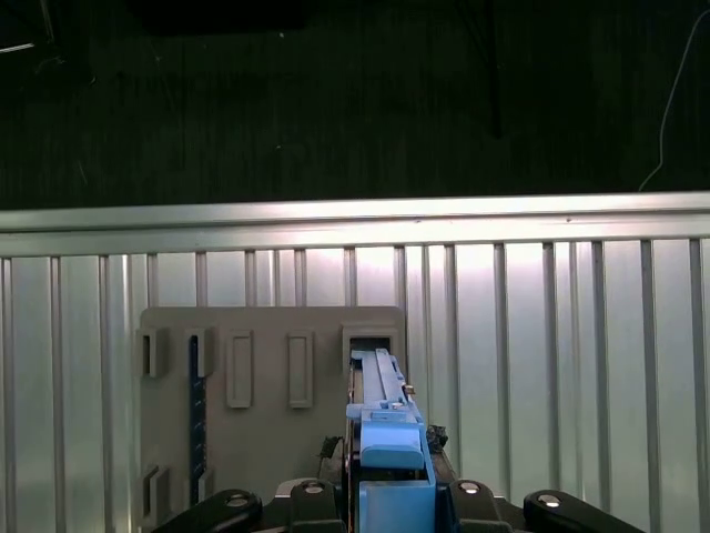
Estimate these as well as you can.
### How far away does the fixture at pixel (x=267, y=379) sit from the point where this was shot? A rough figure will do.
336 millimeters

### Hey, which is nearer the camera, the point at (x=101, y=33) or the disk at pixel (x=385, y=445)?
the disk at pixel (x=385, y=445)

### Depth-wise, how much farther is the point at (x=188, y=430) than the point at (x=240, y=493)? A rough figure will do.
231 millimeters

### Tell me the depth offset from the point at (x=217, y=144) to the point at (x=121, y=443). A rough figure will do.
-817 millimeters

